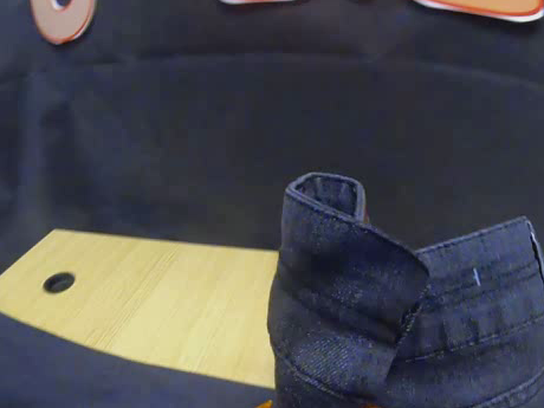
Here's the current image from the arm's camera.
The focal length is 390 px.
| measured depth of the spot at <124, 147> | 0.549 meters |
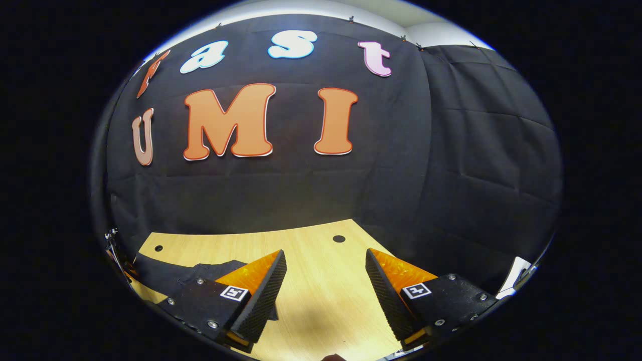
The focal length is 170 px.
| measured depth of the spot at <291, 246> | 0.568 meters |
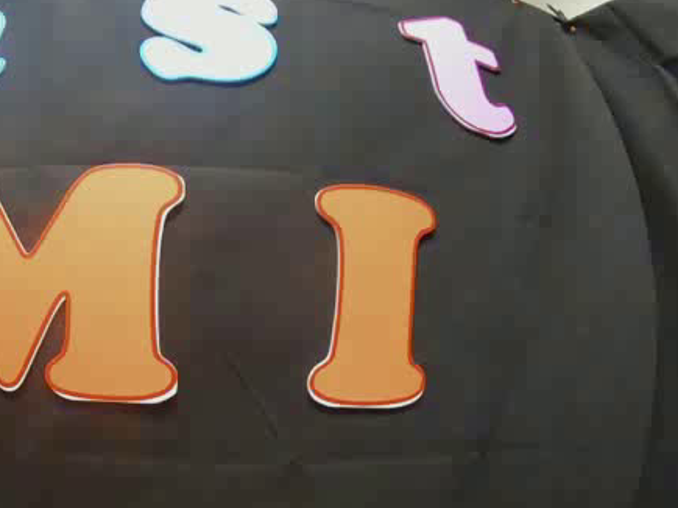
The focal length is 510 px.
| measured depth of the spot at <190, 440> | 0.506 meters |
